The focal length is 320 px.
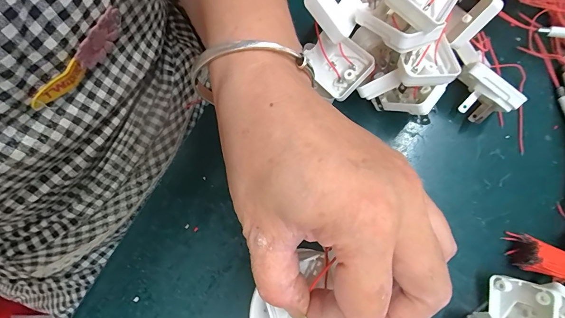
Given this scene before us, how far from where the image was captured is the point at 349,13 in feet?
0.72

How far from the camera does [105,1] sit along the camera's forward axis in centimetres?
17.9

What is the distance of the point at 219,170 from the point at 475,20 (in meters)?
0.21

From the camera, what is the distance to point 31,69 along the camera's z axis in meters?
0.16

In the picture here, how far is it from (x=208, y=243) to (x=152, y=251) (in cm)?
4.2

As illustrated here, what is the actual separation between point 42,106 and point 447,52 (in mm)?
261

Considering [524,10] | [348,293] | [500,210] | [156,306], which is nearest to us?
[348,293]

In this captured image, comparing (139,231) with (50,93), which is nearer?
(50,93)

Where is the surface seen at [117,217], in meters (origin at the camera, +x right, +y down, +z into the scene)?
(-0.153, 0.054, 0.292)

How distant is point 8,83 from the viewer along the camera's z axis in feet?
0.51

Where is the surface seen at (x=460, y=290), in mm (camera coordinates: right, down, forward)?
(135, 100, 240)

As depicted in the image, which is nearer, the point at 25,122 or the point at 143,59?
the point at 25,122

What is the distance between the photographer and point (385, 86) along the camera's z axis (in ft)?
0.78

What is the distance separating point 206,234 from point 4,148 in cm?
13.4

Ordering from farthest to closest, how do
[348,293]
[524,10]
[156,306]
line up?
1. [524,10]
2. [156,306]
3. [348,293]

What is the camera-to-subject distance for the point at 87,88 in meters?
0.21

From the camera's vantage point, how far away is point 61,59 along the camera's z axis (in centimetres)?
17.1

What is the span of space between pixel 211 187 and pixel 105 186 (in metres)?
0.10

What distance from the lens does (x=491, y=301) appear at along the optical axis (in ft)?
0.76

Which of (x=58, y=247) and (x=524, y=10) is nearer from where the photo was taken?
(x=58, y=247)

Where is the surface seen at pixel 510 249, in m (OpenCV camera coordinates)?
(0.177, 0.070, 0.245)

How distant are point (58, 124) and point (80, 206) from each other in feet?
0.32

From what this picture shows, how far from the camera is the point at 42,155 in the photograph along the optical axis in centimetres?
19.4
